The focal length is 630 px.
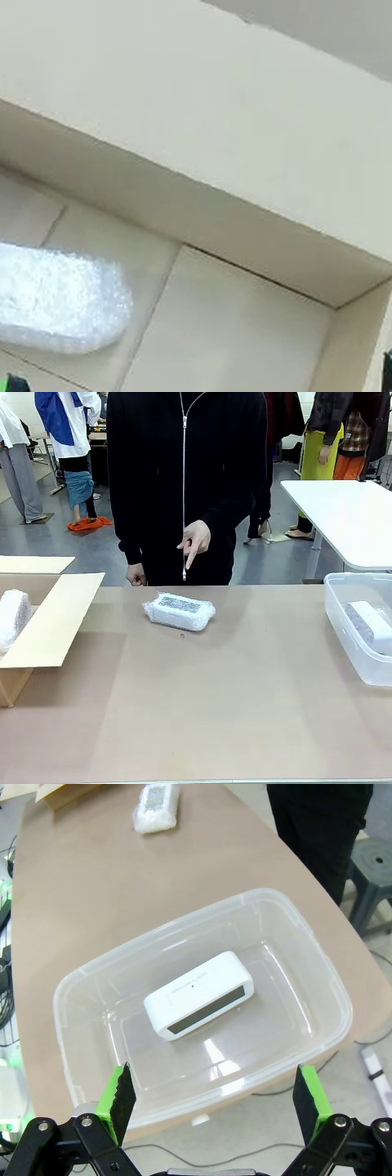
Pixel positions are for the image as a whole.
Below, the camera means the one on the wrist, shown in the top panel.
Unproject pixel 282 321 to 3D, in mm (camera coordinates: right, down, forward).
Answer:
(62, 89, 445)

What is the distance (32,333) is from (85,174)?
0.11 metres

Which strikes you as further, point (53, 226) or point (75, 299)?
point (53, 226)

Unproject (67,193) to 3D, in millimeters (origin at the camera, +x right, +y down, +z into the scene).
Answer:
(-94, -2, 455)

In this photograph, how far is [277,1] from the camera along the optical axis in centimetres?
56.3

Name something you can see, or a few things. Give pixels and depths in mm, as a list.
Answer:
- open cardboard box (155, 132): 371 mm

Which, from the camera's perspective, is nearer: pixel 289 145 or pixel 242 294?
pixel 289 145

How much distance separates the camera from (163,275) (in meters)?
0.45

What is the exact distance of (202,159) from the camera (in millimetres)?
370

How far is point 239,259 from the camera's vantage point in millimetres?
442

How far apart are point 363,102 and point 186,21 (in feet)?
0.41

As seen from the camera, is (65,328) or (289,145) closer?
(65,328)

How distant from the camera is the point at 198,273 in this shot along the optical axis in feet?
1.47

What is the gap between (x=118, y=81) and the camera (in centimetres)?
37.9

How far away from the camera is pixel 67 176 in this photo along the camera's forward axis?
42.8 cm

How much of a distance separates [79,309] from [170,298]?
9.7cm

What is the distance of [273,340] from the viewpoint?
44.0cm

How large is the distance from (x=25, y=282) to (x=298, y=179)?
6.75 inches
